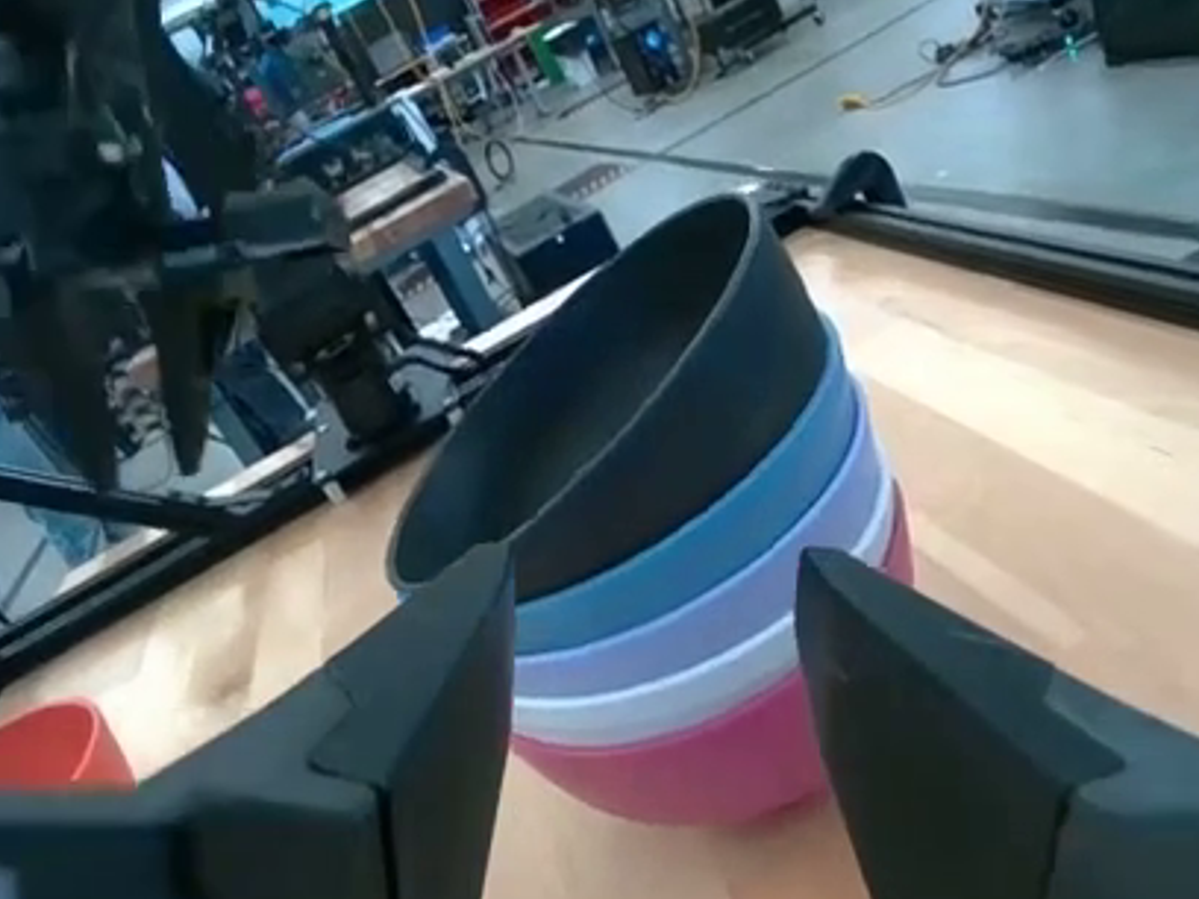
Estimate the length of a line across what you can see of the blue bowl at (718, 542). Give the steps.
Real size ≈ 9.9 cm
Edge pixels: (559, 651), (853, 389)
Size in pixels = √((853 - 559)² + (651 - 389)²) = 394 px
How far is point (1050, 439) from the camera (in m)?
0.40
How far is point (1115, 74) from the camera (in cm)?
315.0
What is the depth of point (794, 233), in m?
0.75
